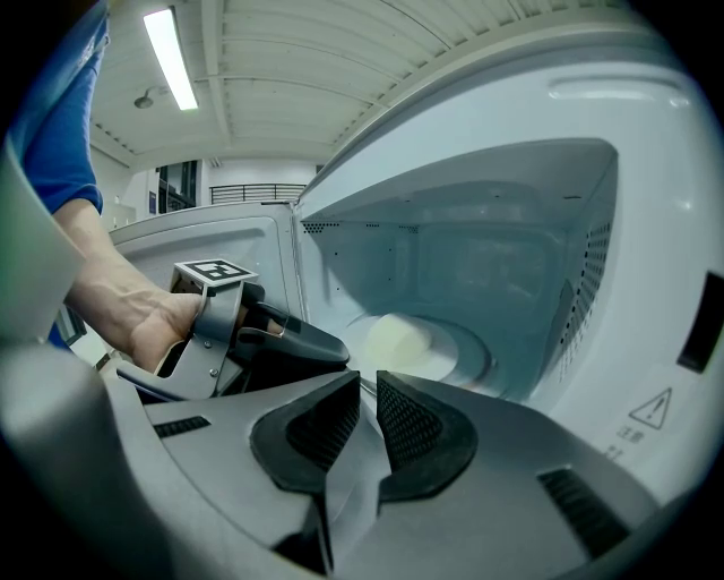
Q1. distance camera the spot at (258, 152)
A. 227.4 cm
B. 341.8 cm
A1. A

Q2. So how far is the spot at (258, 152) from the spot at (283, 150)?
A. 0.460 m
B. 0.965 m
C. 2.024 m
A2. A

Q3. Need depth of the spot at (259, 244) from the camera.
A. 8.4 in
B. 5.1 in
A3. A

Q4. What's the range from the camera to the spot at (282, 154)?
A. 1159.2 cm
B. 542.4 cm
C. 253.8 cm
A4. C

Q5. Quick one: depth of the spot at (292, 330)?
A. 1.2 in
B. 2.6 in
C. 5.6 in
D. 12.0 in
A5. C

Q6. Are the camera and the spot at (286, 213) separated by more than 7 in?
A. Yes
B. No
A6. A

